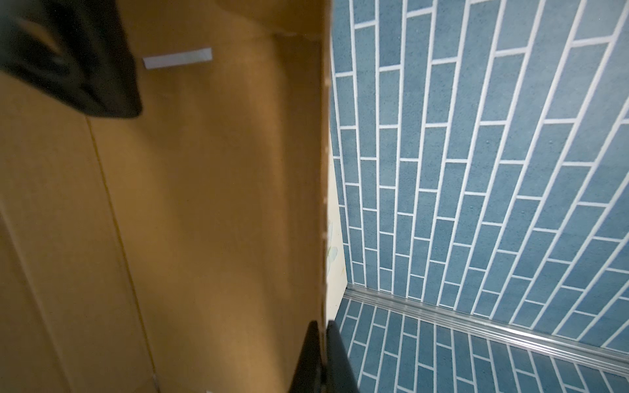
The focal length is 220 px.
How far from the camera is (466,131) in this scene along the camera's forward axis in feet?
1.27

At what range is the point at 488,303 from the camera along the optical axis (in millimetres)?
560

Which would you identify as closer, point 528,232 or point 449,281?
point 528,232

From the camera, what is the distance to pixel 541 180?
0.38 metres

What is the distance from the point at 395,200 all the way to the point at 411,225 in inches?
2.86

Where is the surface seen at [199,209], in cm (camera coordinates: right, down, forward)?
(-7.8, 0.2, 14.4)

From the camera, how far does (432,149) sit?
42.3 cm

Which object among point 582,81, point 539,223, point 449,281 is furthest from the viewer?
point 449,281

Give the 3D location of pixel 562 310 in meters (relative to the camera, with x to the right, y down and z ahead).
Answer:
(0.541, 0.217, 0.491)

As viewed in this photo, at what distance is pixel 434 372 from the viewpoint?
1.762 feet

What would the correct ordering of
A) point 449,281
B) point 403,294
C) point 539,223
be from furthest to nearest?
point 403,294 > point 449,281 > point 539,223

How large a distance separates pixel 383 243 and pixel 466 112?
33.5 centimetres

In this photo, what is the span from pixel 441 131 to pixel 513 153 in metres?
0.12

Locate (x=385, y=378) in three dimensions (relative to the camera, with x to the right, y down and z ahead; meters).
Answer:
(0.160, 0.396, 0.542)

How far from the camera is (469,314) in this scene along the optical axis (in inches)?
23.79

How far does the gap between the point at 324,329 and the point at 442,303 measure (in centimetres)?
67.3

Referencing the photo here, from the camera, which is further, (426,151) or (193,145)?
(426,151)

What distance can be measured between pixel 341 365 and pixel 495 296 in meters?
0.66

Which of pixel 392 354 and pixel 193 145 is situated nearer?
pixel 193 145

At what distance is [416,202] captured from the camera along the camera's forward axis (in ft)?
1.61

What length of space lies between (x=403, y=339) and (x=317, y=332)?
0.65 metres

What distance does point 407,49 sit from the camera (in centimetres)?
36.0

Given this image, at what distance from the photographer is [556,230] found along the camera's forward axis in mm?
411
